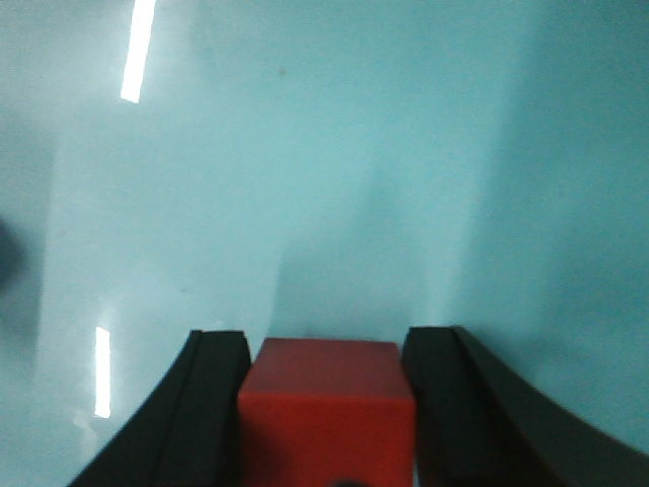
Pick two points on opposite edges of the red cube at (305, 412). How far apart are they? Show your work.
Physical size ~ 3.2 cm
Edge pixels: (239, 412), (415, 412)
Size in the image = 415 - 239 = 176 px
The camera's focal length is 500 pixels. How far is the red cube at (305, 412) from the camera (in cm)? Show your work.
Distance from the camera = focal length * physical size / size in the image = 500 * 3.2 / 176 = 9.1 cm
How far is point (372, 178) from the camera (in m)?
0.135
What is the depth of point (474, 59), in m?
0.128
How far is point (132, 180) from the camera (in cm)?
14.4
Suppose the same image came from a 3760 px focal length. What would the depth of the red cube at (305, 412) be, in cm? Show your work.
Distance from the camera = focal length * physical size / size in the image = 3760 * 3.2 / 176 = 68.4 cm
